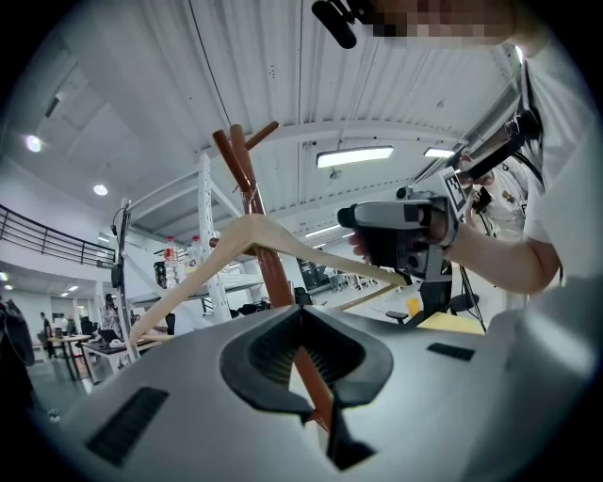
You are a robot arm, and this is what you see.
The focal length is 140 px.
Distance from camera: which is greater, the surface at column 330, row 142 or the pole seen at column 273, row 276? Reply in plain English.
The surface at column 330, row 142.
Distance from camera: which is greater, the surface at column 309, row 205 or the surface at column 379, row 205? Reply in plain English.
The surface at column 309, row 205, it's more distant.
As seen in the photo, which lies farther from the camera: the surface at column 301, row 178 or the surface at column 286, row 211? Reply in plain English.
The farther one is the surface at column 286, row 211.
